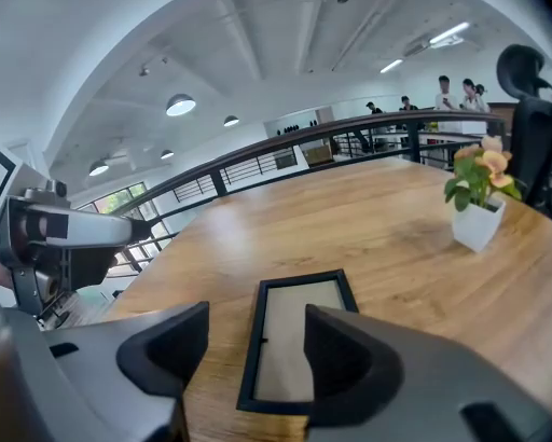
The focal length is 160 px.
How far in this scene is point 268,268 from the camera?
256 millimetres

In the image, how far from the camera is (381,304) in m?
0.15

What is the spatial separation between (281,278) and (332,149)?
20.465 ft

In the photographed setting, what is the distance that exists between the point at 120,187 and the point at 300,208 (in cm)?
604.4

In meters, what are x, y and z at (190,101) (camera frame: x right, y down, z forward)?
(-1.284, -1.902, 2.020)

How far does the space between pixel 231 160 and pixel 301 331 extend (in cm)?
92.8

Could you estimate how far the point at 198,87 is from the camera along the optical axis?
326.5 centimetres

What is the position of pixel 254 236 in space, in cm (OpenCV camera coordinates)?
(-4.8, 3.6, 36.7)

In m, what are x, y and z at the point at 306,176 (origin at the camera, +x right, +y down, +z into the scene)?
(0.150, -0.215, 0.777)

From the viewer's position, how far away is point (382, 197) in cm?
37.9

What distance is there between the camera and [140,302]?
23.0cm

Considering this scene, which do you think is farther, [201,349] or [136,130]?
[136,130]

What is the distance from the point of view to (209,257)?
331mm

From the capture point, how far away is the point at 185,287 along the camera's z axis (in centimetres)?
25.4

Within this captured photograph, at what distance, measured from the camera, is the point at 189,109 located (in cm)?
218.5

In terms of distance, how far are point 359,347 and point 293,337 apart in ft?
0.37

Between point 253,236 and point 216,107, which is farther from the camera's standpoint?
point 216,107

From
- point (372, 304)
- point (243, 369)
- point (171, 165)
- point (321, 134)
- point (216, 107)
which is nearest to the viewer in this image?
point (243, 369)

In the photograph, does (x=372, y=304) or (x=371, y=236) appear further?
(x=371, y=236)

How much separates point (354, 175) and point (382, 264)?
0.49 meters

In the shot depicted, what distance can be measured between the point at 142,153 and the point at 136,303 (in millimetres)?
5882

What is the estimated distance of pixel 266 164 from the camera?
228.90 inches

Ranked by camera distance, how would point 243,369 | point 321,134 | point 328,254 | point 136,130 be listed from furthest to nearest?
1. point 136,130
2. point 321,134
3. point 328,254
4. point 243,369
